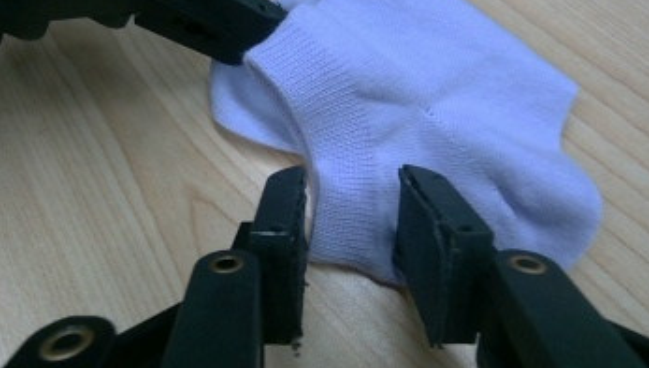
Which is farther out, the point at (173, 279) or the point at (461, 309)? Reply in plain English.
For the point at (173, 279) versus the point at (461, 309), the deeper object is the point at (173, 279).

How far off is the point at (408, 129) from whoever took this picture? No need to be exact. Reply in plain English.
The camera sees the point at (408, 129) at a depth of 10 cm.

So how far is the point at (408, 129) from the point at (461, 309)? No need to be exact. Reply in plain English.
Straight-line distance, the point at (408, 129) to the point at (461, 309): 4 cm.

